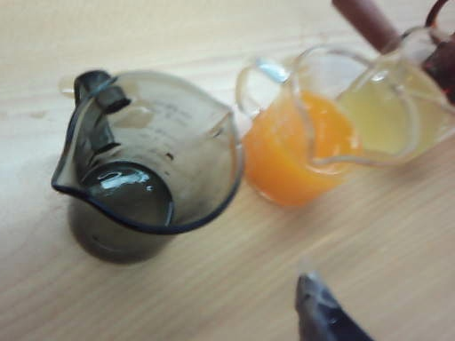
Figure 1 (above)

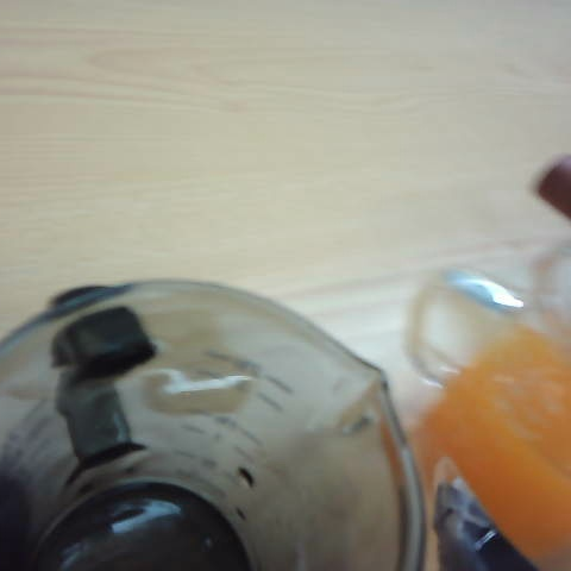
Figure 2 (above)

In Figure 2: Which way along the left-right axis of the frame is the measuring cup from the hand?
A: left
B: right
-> A: left
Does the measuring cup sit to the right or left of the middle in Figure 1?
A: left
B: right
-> A: left
